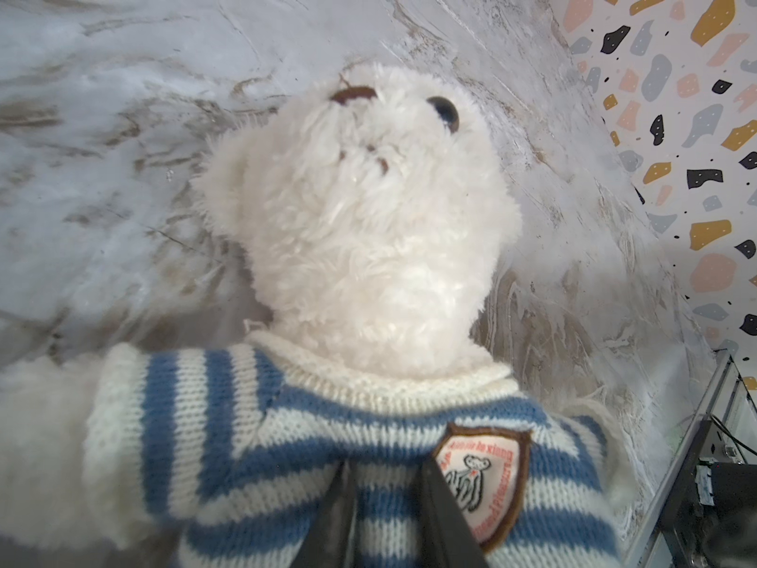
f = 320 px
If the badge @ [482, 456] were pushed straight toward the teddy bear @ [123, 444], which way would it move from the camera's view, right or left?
left

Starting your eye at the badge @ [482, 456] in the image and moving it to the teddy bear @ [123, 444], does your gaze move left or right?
left

